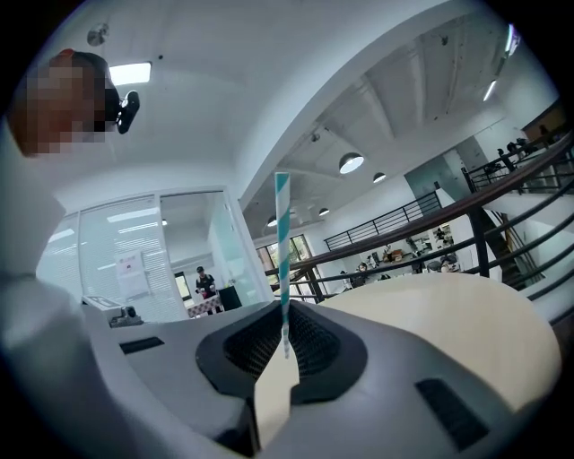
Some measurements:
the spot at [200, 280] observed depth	2.92 m
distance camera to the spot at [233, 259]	1.98 m
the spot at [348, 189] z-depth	6.08 m
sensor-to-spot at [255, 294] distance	1.75 m
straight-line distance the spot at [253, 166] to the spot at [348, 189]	5.76 m
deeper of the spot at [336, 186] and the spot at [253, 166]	the spot at [336, 186]
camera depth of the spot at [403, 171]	4.38 m
